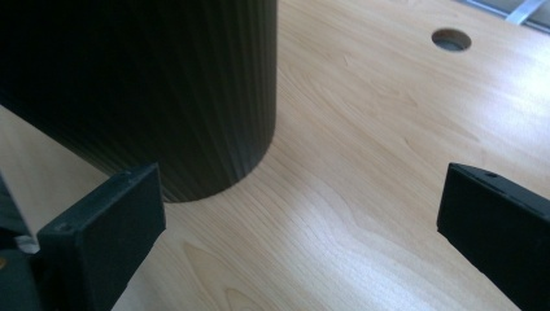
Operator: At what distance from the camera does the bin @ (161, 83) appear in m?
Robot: ~0.149 m.
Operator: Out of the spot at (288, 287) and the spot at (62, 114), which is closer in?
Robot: The spot at (62, 114).
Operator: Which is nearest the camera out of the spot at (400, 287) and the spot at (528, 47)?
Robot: The spot at (400, 287).
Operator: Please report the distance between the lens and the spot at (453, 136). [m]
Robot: ~0.299 m.
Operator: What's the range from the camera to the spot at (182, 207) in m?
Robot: ~0.277 m.
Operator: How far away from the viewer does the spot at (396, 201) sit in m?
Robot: ~0.268 m.
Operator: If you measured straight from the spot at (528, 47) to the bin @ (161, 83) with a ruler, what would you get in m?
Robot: ~0.449 m.
